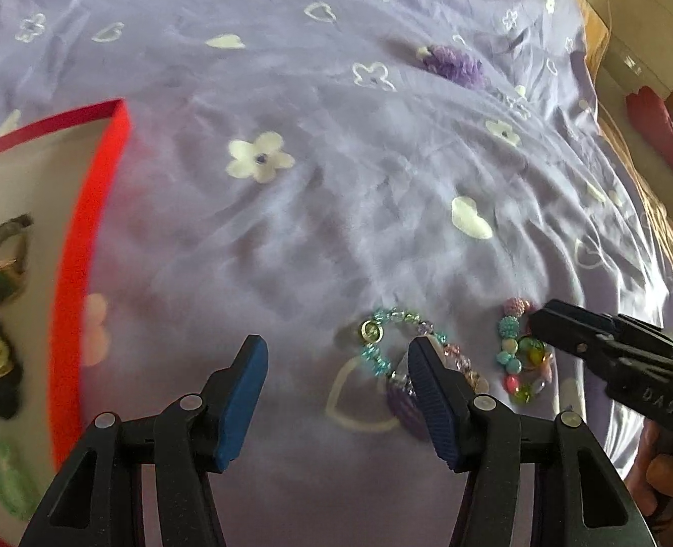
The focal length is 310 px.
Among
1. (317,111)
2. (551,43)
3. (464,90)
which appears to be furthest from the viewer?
(551,43)

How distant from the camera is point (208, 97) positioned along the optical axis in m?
0.189

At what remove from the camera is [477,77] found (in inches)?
11.07

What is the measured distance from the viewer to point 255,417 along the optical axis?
120mm

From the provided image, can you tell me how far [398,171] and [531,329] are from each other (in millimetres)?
136

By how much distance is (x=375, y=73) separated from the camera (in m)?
0.245

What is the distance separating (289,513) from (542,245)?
24.4 centimetres

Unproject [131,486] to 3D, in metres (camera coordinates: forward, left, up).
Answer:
(0.051, 0.051, -0.054)

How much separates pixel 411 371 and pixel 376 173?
0.430 ft

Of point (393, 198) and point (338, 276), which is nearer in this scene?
point (338, 276)

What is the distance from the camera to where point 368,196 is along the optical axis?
0.607ft

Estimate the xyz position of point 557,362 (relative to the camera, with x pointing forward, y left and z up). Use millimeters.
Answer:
(158, -142, -59)

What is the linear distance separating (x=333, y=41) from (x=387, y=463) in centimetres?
35.4

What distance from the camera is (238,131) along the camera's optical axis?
0.185 metres

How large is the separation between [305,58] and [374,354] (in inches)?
9.80

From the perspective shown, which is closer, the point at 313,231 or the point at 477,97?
the point at 313,231

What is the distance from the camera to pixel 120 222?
143mm

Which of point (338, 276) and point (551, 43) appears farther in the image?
point (551, 43)

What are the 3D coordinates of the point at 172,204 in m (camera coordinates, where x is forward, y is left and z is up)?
(0.156, 0.093, 0.038)

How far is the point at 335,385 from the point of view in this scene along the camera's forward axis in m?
0.134

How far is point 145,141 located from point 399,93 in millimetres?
210

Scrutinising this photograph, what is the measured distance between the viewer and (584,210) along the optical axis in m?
0.250

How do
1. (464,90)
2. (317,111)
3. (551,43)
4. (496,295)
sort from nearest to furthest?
(496,295) → (317,111) → (464,90) → (551,43)
